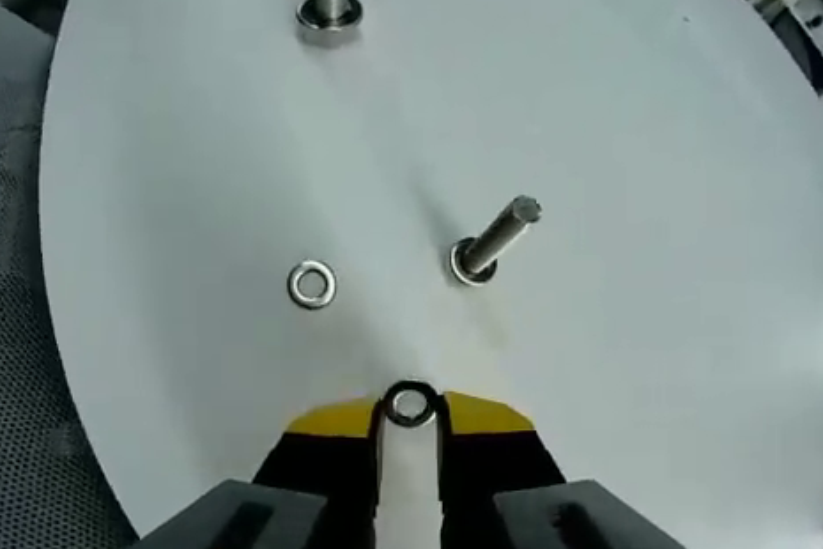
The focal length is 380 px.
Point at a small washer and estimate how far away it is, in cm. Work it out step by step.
Position in the image: (314, 301)
Edge pixels: (287, 285), (335, 285)
Apparent size = 335 − 287 = 48 px
Real size ≈ 1.9 cm
Distance = focal length × real size / apparent size = 380 × 1.9 / 48 = 15.0 cm
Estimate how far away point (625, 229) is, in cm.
17.1
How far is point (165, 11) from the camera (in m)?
0.195
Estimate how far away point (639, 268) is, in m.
0.164
